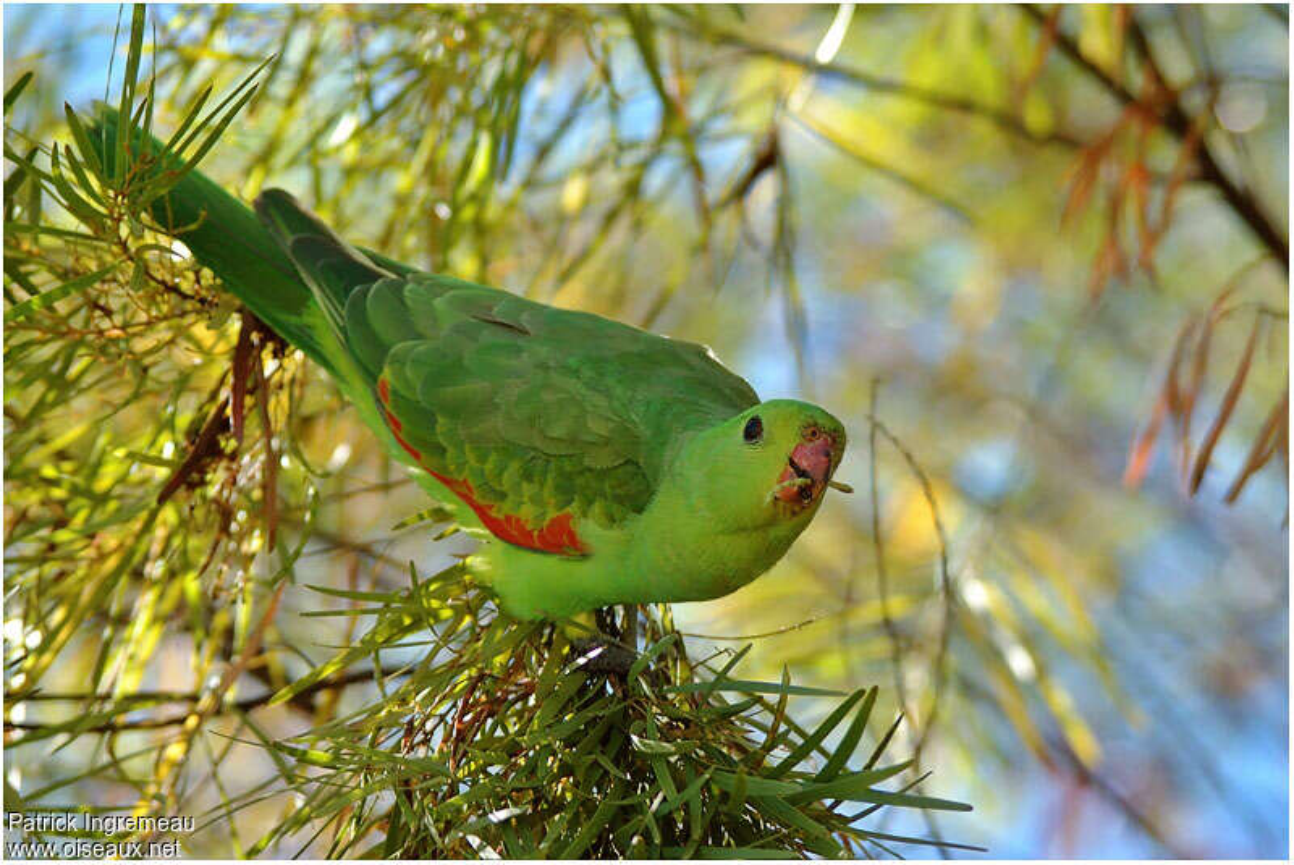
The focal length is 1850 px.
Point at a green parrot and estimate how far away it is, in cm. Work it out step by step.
Pixel: (531, 414)
Endpoints: (91, 136), (783, 550)
Size in pixels = sqrt((783 - 91)^2 + (550 - 136)^2) = 806 px
Real size ≈ 27.0 cm
Depth = focal length * real size / size in pixels = 1850 * 27.0 / 806 = 62.0 cm
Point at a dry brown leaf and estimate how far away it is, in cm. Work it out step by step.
Pixel: (1225, 408)
Endpoints: (1191, 493), (1262, 317)
Size in pixels = sqrt((1262 - 1191)^2 + (493 - 317)^2) = 190 px
Real size ≈ 6.5 cm
Depth = focal length * real size / size in pixels = 1850 * 6.5 / 190 = 63.3 cm
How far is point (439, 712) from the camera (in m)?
0.55
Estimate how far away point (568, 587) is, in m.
0.60
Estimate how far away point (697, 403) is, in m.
0.62
